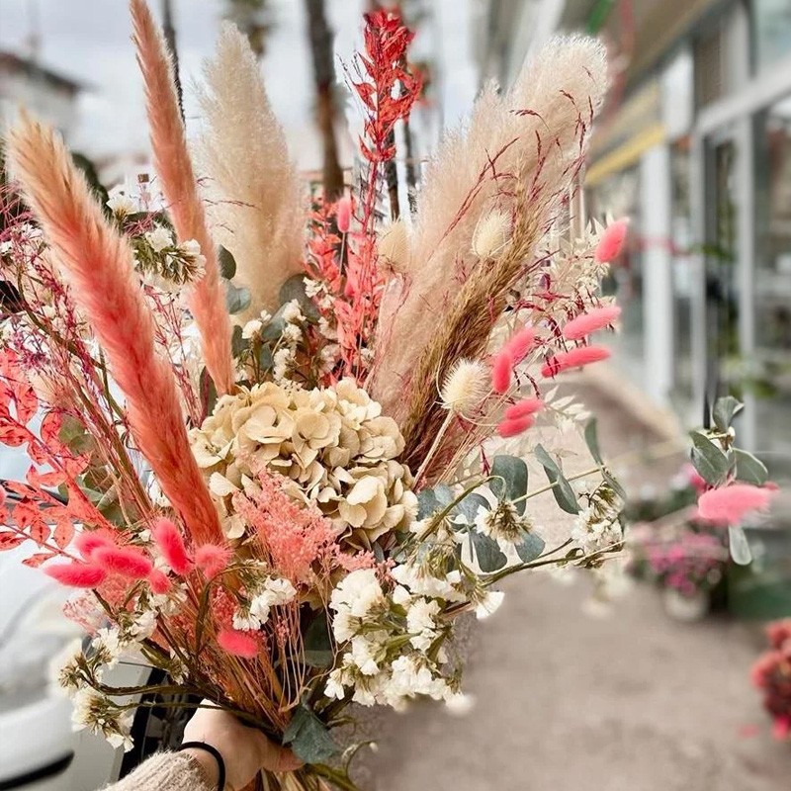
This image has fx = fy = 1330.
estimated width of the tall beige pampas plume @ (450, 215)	9.9 cm
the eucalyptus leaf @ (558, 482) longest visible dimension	6.2 cm
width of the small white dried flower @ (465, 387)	3.2 cm
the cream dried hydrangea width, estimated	17.8 cm
